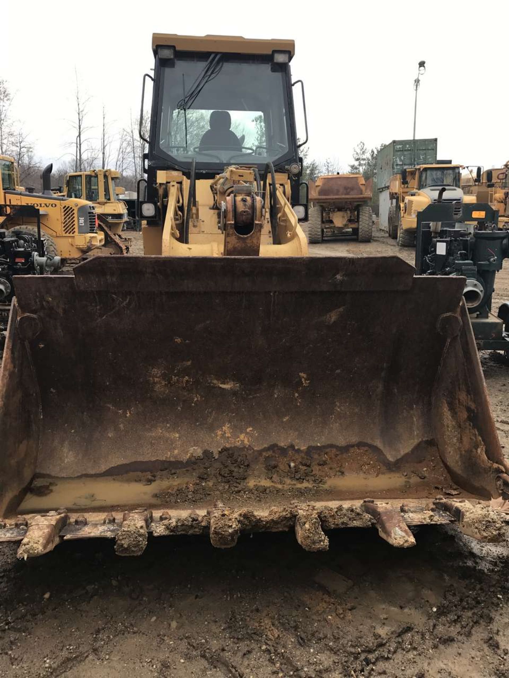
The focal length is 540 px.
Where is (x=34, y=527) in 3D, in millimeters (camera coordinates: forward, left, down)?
(2260, 918, 788)

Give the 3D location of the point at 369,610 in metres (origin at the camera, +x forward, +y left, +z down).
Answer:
(2.43, -0.52, 1.22)

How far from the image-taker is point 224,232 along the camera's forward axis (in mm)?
3693

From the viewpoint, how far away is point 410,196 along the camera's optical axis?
1756 cm

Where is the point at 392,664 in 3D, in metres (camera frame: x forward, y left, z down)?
(2.14, -0.55, 1.29)

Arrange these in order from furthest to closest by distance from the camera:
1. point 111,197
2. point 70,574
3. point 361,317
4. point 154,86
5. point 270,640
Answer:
point 111,197 > point 154,86 > point 361,317 > point 70,574 > point 270,640

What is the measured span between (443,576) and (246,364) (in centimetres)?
153

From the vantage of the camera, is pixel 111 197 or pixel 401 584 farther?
pixel 111 197

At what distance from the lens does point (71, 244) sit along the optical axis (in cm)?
1094

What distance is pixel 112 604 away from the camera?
2469 mm

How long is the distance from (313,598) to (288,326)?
4.72 ft

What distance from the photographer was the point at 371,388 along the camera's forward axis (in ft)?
10.8

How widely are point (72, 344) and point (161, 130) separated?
2.66m

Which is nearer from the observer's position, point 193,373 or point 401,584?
point 401,584

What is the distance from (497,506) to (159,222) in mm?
3565

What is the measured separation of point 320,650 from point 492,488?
117 centimetres

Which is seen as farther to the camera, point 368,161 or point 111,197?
point 368,161

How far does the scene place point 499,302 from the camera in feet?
36.8

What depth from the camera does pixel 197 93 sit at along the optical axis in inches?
194

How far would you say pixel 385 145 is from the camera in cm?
2722

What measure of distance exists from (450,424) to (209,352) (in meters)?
1.46

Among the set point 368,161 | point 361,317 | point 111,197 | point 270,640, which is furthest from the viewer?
point 368,161

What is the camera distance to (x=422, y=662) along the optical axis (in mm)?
2160
